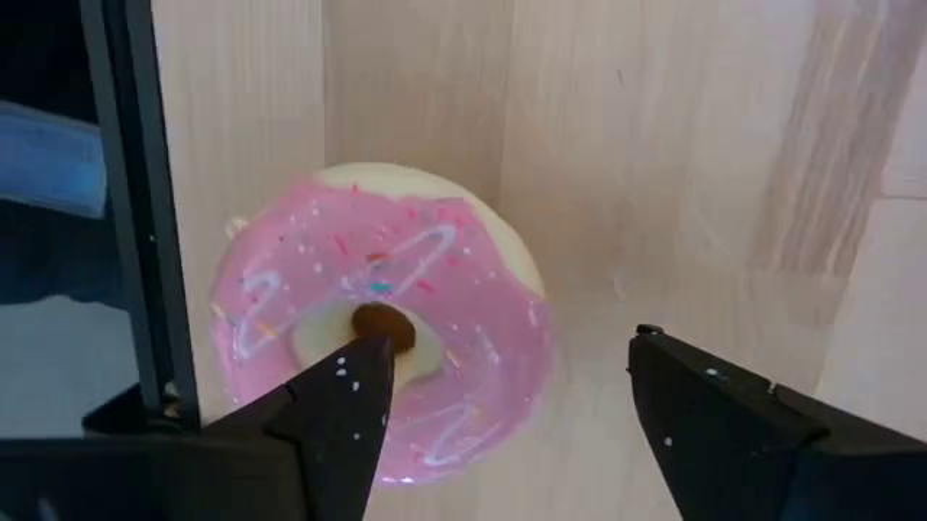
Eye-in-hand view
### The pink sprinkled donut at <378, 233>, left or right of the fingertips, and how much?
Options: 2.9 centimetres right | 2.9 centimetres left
2.9 centimetres left

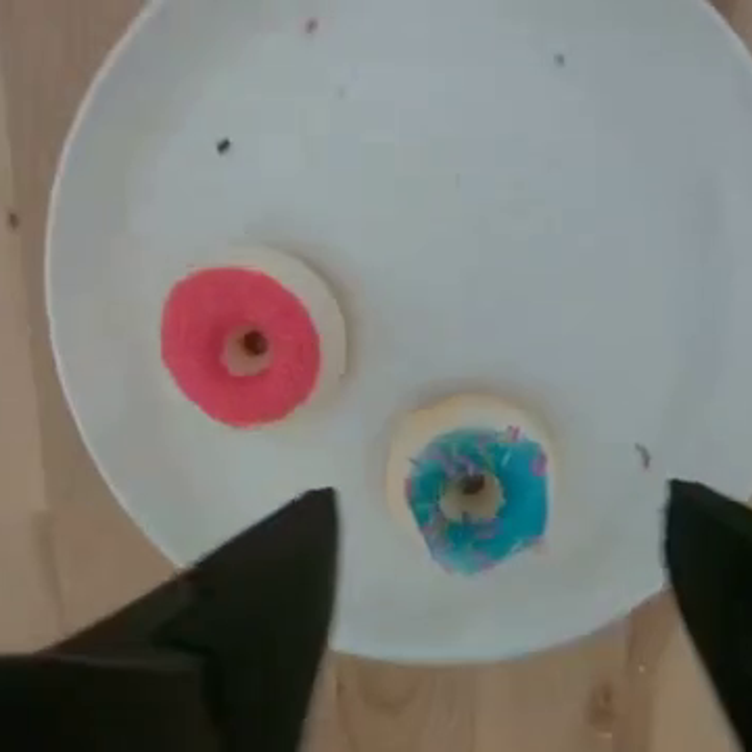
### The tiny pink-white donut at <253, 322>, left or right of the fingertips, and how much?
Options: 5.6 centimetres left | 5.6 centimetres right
5.6 centimetres left

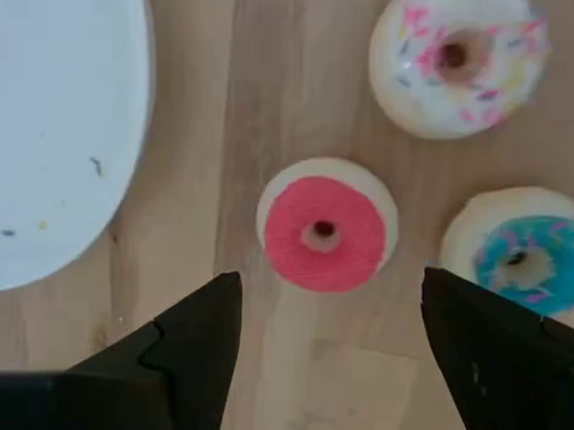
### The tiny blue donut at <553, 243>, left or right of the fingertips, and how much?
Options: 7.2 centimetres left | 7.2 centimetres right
7.2 centimetres right

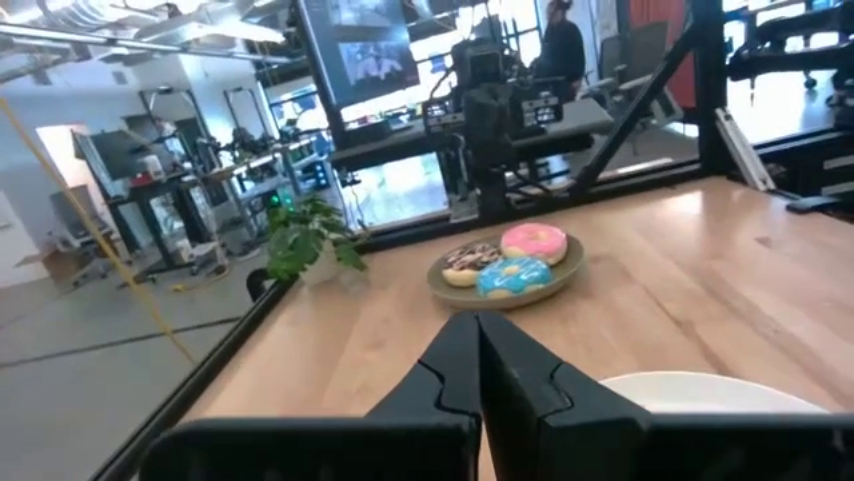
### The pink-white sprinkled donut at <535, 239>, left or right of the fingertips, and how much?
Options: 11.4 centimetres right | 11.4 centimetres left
11.4 centimetres right

